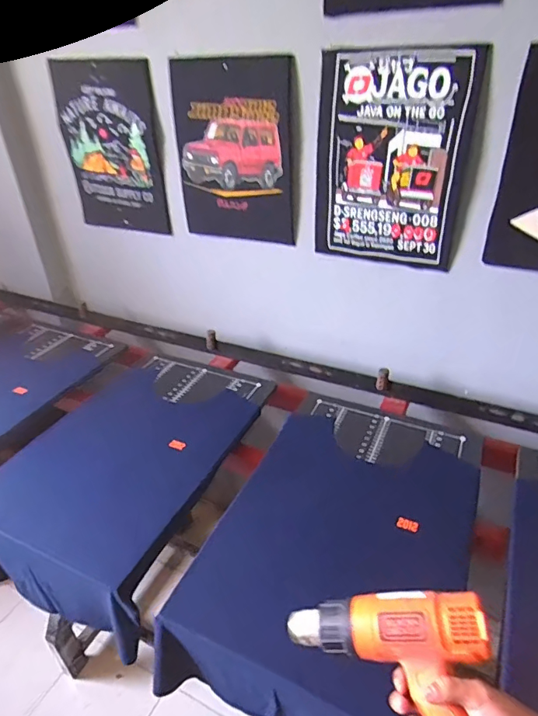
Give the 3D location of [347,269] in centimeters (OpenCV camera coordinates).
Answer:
(20.0, -22.5, 116.8)

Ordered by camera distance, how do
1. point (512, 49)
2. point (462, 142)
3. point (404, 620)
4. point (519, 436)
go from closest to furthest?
point (404, 620)
point (512, 49)
point (462, 142)
point (519, 436)

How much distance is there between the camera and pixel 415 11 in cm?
82.8

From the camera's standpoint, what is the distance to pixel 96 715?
1.32 meters

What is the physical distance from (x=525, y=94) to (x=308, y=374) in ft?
2.47

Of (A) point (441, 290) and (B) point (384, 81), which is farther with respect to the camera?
(A) point (441, 290)

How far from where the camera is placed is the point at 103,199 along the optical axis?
1393mm

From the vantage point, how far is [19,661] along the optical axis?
1.51 m

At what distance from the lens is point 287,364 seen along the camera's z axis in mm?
1253

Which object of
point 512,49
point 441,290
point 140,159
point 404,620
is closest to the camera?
point 404,620

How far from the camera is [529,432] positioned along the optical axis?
1003 mm

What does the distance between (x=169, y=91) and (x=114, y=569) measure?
105.3 cm

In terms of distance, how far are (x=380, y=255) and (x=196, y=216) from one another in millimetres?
515

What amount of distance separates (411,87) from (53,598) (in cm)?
120.2

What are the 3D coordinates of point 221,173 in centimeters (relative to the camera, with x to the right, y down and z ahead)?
(-11.7, -46.1, 115.0)

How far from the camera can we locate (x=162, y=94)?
112.5 cm

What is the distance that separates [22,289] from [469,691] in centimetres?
185.1

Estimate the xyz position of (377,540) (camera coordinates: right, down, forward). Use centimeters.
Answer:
(19.1, 32.1, 81.3)

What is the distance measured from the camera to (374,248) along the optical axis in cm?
107.0

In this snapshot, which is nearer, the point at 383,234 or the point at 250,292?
the point at 383,234

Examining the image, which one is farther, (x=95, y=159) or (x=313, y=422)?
(x=95, y=159)

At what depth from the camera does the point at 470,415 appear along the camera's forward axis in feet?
3.47

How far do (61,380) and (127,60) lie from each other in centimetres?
83.7
